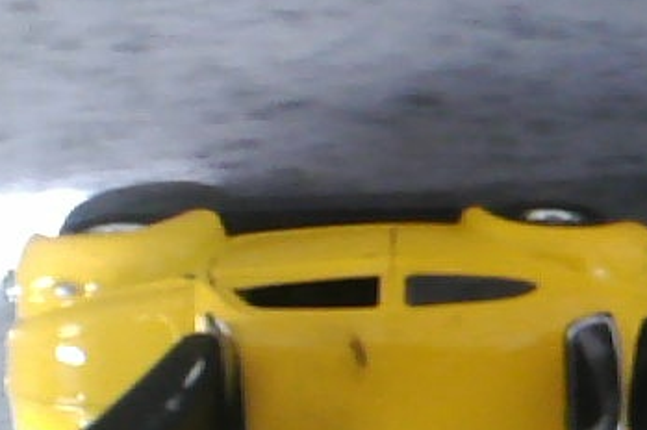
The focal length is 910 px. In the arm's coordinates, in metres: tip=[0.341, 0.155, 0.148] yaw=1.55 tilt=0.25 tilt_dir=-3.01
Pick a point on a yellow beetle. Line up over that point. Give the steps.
Yellow beetle: at (429, 364)
Going straight down, the gripper lands at: (443, 395)
Error right in the picture ≈ -0.001 m
Error up in the picture ≈ 0.007 m
Picture right, in the arm's axes = (cos(yaw), sin(yaw)) = (cos(1.55), sin(1.55)) = (0.021, 1.000)
Picture up, in the arm's axes = (-sin(yaw), cos(yaw)) = (-1.000, 0.021)
Move = error right × picture right + error up × picture up = -0.001 × (0.021, 1.000) + 0.007 × (-1.000, 0.021) = (-0.007, -0.001) m
Target = tip + move = (0.341, 0.155) + (-0.007, -0.001) = (0.334, 0.154) m
Length of the move = √((-0.007)² + (-0.001)²) = 0.007 m
Lined up before moving (within 0.02 m)? 0.007 < 0.02, so yes
